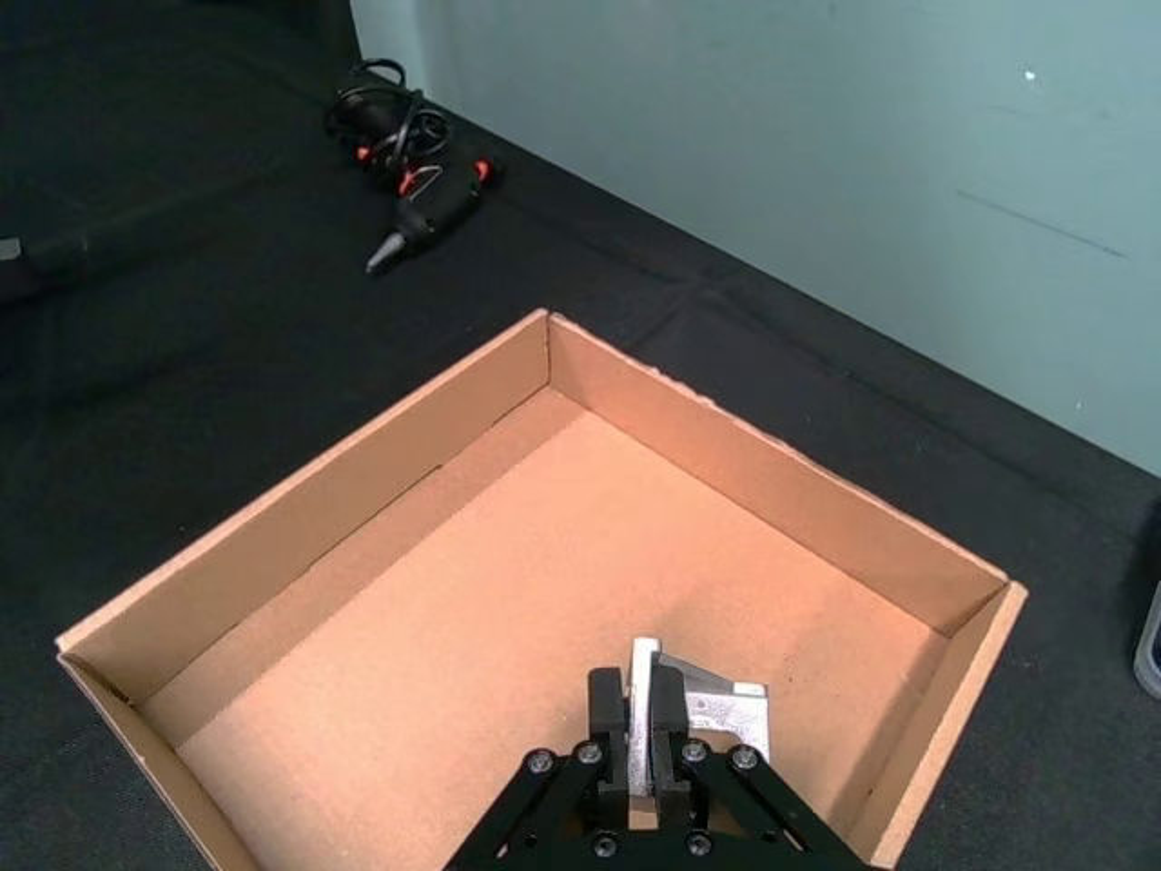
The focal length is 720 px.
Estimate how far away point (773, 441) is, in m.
0.254
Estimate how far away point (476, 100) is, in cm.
93.9
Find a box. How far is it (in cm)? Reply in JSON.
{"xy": [332, 679], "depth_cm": 22.9}
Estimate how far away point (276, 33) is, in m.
0.591
